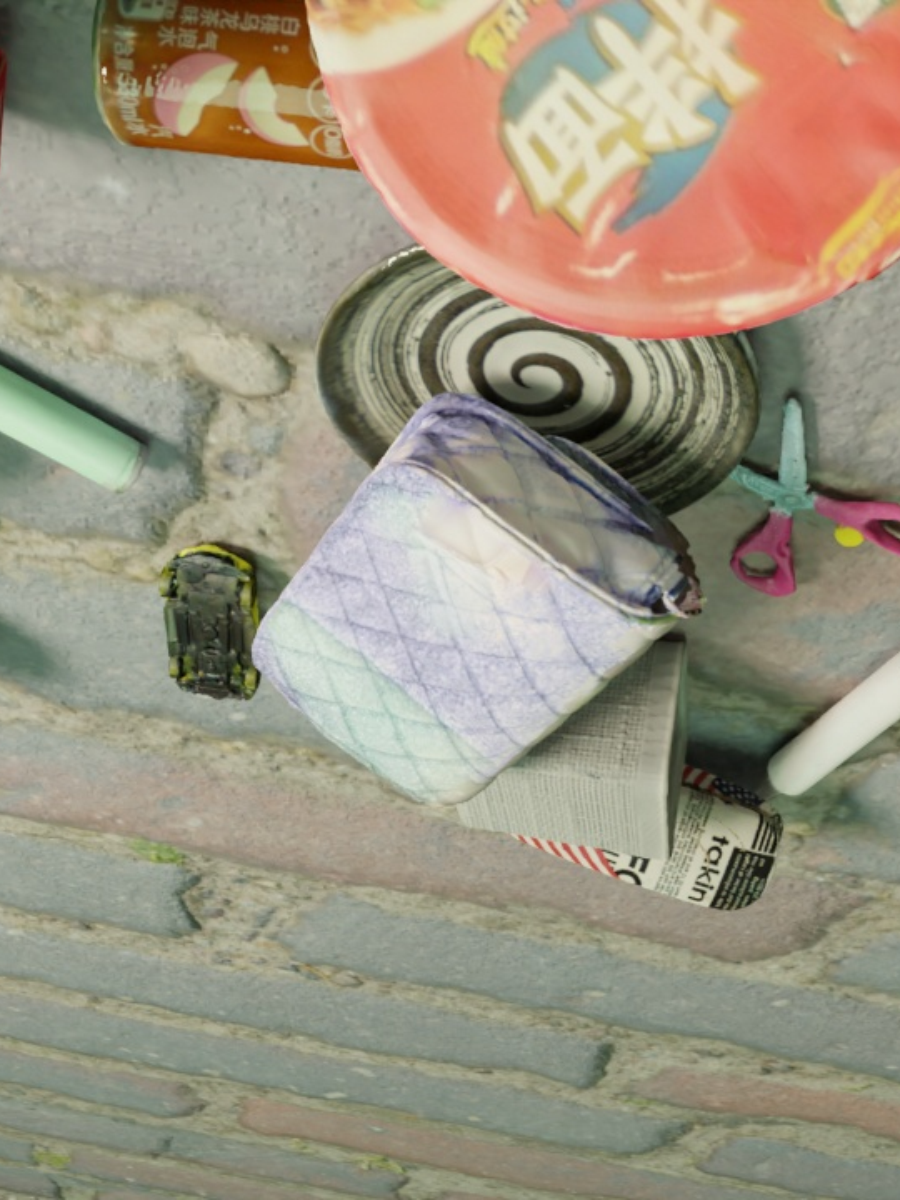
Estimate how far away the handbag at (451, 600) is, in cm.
65.6
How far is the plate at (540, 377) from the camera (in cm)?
61.3
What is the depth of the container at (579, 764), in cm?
79.0
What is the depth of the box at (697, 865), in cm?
86.7
